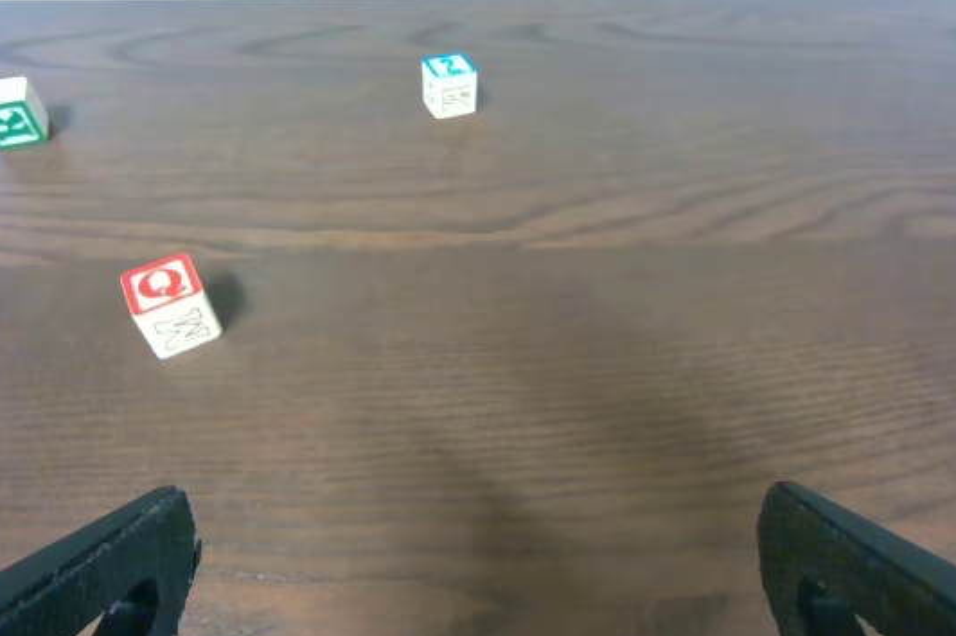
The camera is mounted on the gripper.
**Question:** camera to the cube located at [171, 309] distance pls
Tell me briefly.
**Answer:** Around 25.3 cm.

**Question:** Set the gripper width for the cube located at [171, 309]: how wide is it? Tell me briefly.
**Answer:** Just about 3.1 cm.

